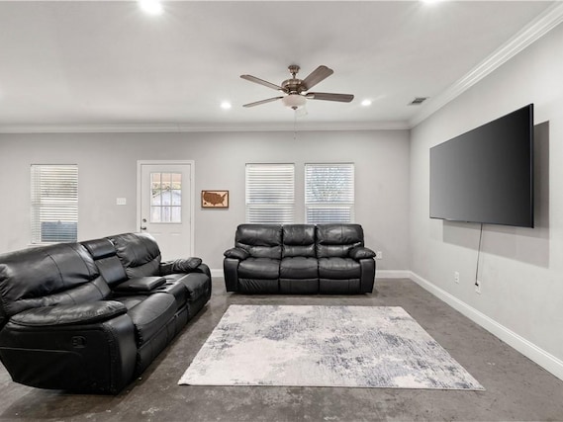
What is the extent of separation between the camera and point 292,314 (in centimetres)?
347

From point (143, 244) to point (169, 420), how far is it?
2274 mm

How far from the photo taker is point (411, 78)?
340cm

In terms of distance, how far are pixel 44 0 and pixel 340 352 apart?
3.60 m

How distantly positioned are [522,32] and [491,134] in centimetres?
86

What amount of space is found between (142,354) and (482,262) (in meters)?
3.38

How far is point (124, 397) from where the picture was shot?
78.1 inches

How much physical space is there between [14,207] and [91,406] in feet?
17.9

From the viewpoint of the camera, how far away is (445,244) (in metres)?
3.88

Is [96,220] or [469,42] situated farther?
[96,220]

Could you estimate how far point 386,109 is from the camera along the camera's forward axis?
4490 millimetres

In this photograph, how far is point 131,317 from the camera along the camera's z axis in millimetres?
2170

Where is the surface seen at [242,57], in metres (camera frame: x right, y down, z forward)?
(-0.38, -1.55, 2.94)

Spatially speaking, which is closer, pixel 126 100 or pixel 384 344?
pixel 384 344

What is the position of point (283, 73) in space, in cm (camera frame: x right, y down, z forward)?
(3, -155, 327)

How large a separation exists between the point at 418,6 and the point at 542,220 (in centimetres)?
197

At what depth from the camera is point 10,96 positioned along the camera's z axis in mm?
4082

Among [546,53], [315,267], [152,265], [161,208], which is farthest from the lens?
[161,208]

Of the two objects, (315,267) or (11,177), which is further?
(11,177)

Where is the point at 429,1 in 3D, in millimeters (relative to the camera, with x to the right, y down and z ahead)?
(1094, -1543, 2087)

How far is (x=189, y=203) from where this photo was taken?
5477 mm

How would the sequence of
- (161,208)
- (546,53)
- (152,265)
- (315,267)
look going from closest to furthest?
(546,53) < (152,265) < (315,267) < (161,208)

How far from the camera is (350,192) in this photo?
5.30 meters
